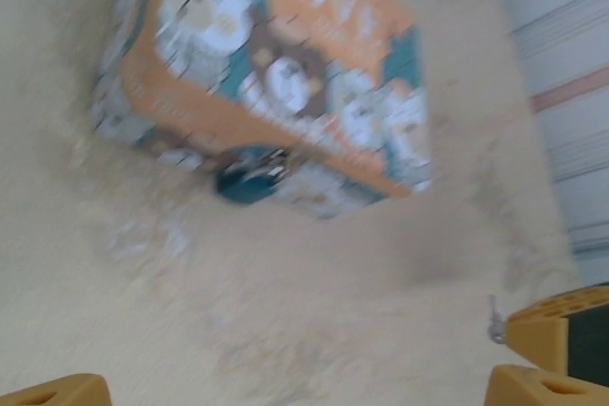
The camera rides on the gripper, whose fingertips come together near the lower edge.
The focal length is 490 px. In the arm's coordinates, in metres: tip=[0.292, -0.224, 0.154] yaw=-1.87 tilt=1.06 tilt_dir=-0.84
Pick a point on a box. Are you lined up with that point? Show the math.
Box: pixel (260, 62)
Going straight down, the gripper lands at: (57, 405)
Gap right in the picture ≈ 0.035 m
Gap up in the picture ≈ 0.140 m
Picture right, in the arm's axes = (cos(yaw), sin(yaw)) = (cos(-1.87), sin(-1.87)) = (-0.295, -0.956)
Picture up, in the arm's axes = (-sin(yaw), cos(yaw)) = (0.956, -0.295)
Move = gap right × picture right + gap up × picture up = 0.035 × (-0.295, -0.956) + 0.140 × (0.956, -0.295) = (0.124, -0.075) m
Goal = tip + move = (0.292, -0.224) + (0.124, -0.075) = (0.416, -0.299) m
Length of the move = √(0.124² + (-0.075)²) = 0.145 m
Lined up (within 0.02 m)? 0.145 ≥ 0.02, so no
